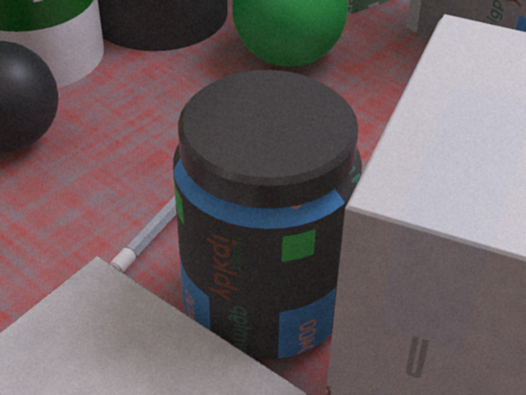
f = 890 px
1. Give me the depth of the jar at pixel (264, 208). I need it in millimetres. Roughly is fine. Don't use digits.
Three hundred fourteen millimetres.
2. please estimate depth for the surface at (113, 175)
I need it in millimetres. Roughly is fine. Don't use digits.
Four hundred fifty-nine millimetres.
3. What depth does the camera see the surface at (431, 141) at? I need it in millimetres. Roughly is fine. Don't use digits.
Two hundred forty-three millimetres.
4. i need the depth for the surface at (153, 279)
I need it in millimetres. Roughly is fine. Don't use digits.
Four hundred nine millimetres.
5. Which is the closer of the two, the surface at (244, 151) or the surface at (508, 239)?
The surface at (508, 239).
6. Need depth of the surface at (450, 340) from the camera. I need it in millimetres. Roughly is fine. Don't use digits.
Two hundred forty-one millimetres.
